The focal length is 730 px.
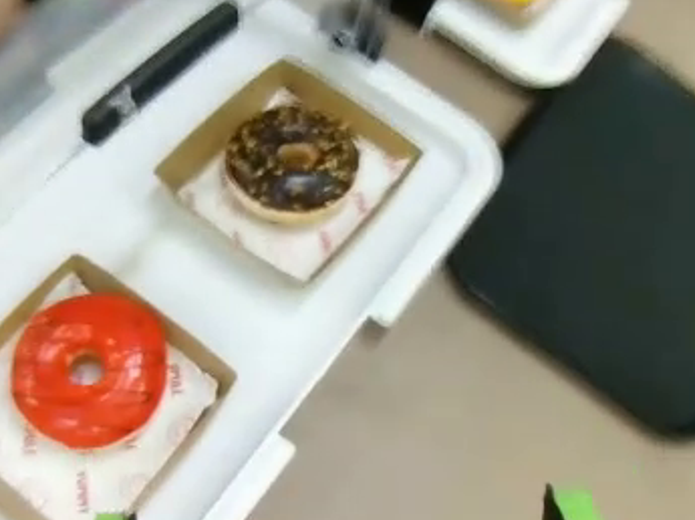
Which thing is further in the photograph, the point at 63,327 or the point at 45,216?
the point at 45,216

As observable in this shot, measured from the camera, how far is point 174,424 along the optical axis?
0.417m

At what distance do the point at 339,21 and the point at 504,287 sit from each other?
0.234 m

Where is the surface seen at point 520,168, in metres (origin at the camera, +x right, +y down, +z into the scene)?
(0.139, -0.074, 0.573)

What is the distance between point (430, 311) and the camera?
501mm

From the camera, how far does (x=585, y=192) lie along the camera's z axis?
579 millimetres

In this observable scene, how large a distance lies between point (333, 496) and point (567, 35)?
0.471 metres

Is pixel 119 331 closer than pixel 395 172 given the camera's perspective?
Yes

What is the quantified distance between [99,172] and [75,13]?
0.179 meters

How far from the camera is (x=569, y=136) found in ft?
1.973

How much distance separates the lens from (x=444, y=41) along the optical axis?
62.0cm

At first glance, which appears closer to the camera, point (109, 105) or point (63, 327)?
point (109, 105)

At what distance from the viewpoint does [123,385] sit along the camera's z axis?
15.69 inches

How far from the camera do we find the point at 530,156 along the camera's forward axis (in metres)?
0.582

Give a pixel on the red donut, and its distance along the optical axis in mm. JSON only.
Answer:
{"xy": [87, 371], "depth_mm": 409}

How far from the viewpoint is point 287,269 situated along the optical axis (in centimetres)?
47.9

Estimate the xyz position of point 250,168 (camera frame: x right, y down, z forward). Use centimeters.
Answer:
(-6.4, -6.2, 48.3)

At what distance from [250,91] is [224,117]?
0.098ft
